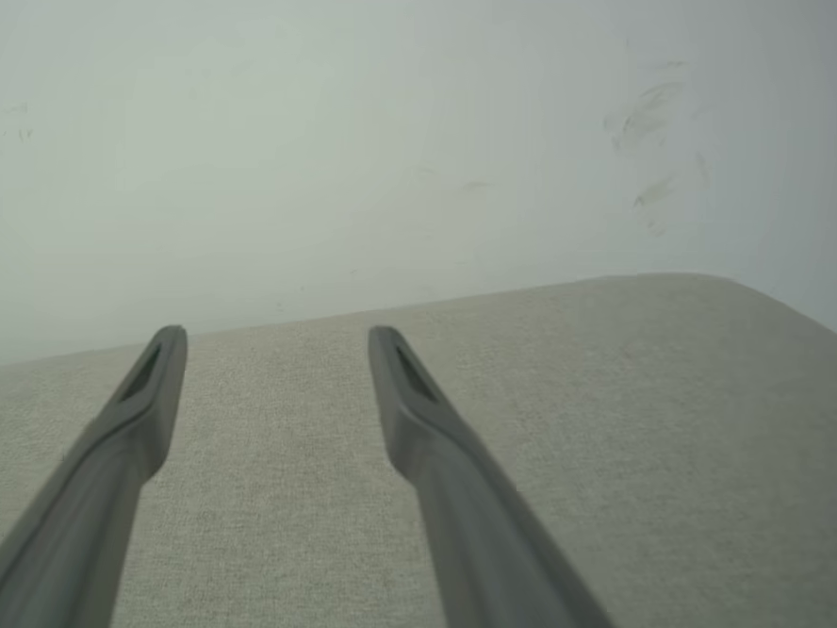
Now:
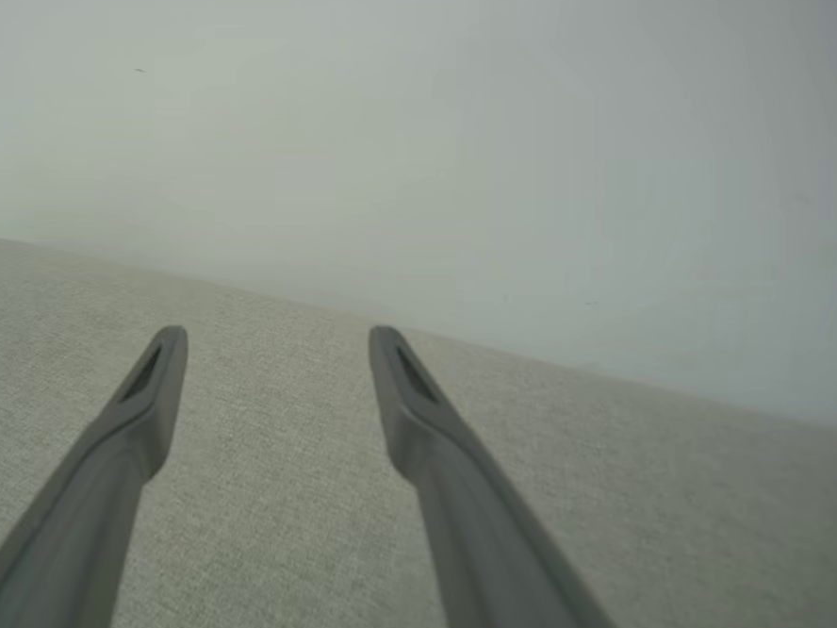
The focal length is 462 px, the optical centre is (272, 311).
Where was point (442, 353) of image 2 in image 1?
[249, 333]
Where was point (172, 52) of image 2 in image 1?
[12, 196]
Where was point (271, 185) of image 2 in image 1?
[120, 265]
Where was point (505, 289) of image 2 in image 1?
[301, 281]
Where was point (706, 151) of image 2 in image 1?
[368, 160]
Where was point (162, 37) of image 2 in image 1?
[1, 187]
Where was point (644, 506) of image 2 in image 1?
[346, 365]
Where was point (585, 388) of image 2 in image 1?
[330, 321]
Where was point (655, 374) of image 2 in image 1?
[413, 301]
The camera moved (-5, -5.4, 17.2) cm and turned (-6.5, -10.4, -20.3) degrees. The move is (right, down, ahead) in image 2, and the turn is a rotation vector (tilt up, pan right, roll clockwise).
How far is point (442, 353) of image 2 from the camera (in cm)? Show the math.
Same point in image 1: (249, 333)
Lens distortion: small
With the camera's turn undone = (249, 333) rotated by (6.5, 10.4, 20.3) degrees = (335, 287)
Shift in x = 335 - 442 = -107 px
Pixels from centre = 335 - 272 = 63 px
Depth = (focal length * move right - pixels from centre * move ahead) / shift = (462 * (-5) - 63 * 17.2) / (-107) = (-2310 - 1083.6) / (-107) = -3393.6 / (-107) = 31.7 cm
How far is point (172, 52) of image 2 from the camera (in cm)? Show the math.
Same point in image 1: (12, 196)
Lens distortion: small
With the camera's turn undone = (12, 196) rotated by (6.5, 10.4, 20.3) degrees = (165, 82)
Shift in y = 82 - 52 = 30 px
Pixels from centre = 82 - 311 = -229 px
Depth = (focal length * move down - pixels from centre * move ahead) / shift = (462 * (-5.4) - (-229) * 17.2) / 30 = (-2494.8 - (-3938.8)) / 30 = 1444 / 30 = 48.1 cm
